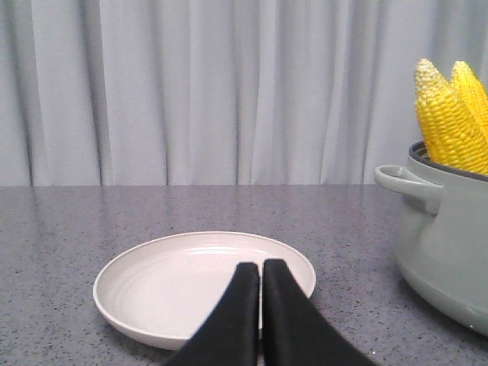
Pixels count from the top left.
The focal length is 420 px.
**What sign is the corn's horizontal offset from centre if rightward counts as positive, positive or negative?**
positive

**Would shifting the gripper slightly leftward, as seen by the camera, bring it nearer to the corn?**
no

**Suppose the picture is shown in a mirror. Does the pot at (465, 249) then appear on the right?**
no

